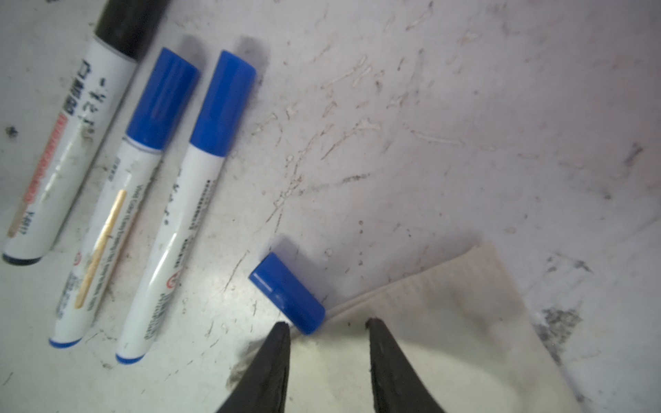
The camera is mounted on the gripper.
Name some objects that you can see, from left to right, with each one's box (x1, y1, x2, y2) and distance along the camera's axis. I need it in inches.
- white marker with black cap: [3, 0, 168, 265]; 3.3 in
- white marker with blue cap: [49, 49, 199, 348]; 3.4 in
- white marker with blue cap: [116, 51, 256, 364]; 3.3 in
- blue marker cap: [126, 48, 199, 150]; 3.4 in
- blue marker cap: [190, 51, 256, 157]; 3.3 in
- blue marker cap: [249, 253, 325, 335]; 3.7 in
- beige cloth: [286, 246, 580, 413]; 3.7 in

